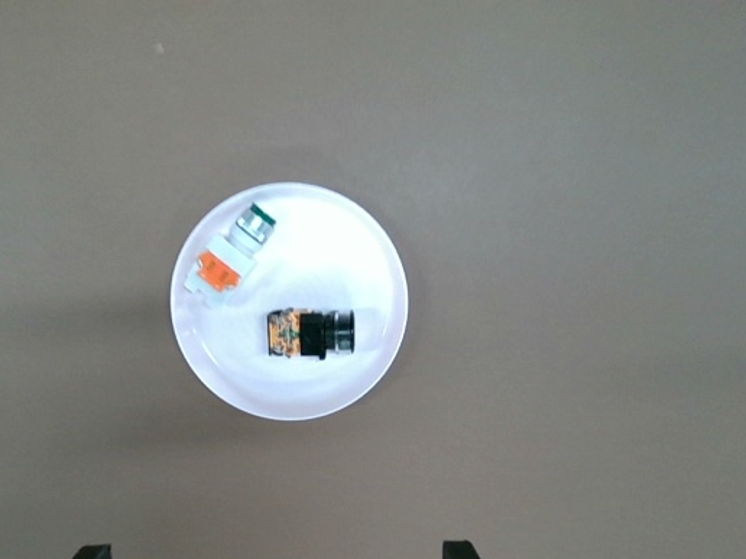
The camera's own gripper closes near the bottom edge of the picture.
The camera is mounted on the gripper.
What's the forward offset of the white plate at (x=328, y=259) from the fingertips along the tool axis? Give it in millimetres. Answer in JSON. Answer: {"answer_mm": 288}
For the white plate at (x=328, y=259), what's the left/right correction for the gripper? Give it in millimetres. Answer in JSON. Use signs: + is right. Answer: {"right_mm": 25}
